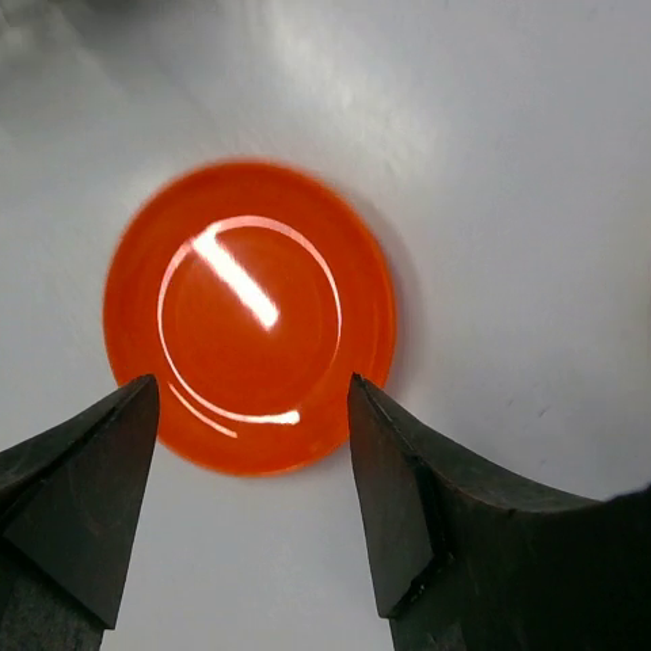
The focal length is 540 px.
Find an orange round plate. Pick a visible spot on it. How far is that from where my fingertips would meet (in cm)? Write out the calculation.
Where the fingertips would meet: at (250, 389), depth ≈ 14.9 cm
Orange round plate: at (251, 297), depth ≈ 26.4 cm
Forward = object depth − fingertip depth = 26.4 − 14.9 = 11.5 cm
Right of the fingertips ≈ -0.4 cm
Down from the fingertips ≈ -3.1 cm
Straight-line distance = √(forward² + right² + down²) = √(11.5² + (-0.4)² + (-3.1)²) = 11.9 cm
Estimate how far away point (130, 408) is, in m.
0.120
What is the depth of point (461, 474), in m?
0.080
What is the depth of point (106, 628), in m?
0.104
